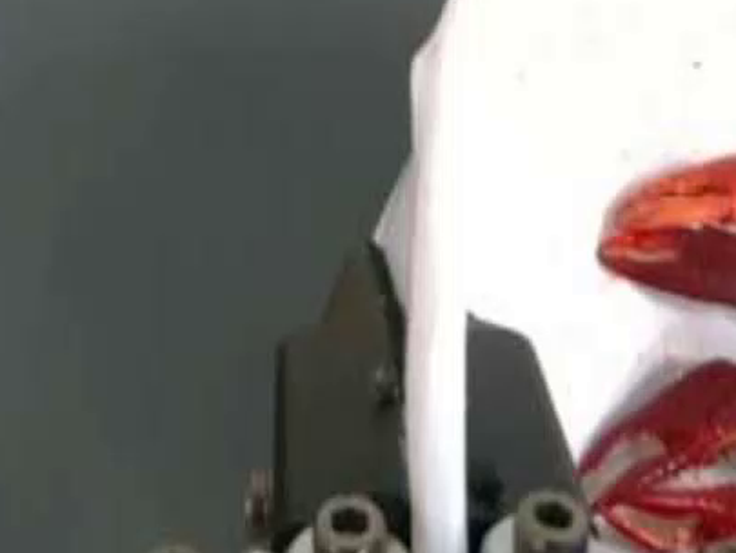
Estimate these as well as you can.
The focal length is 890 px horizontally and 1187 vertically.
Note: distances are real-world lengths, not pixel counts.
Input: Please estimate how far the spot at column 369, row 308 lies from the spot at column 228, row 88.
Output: 186mm
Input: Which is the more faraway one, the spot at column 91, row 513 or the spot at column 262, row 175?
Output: the spot at column 262, row 175
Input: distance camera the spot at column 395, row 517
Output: 111mm
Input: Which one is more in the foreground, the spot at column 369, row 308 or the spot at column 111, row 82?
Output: the spot at column 369, row 308
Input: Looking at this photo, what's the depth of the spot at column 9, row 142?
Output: 282mm
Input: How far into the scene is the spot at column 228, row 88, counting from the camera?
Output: 309mm
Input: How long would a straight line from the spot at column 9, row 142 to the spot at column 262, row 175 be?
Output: 83mm
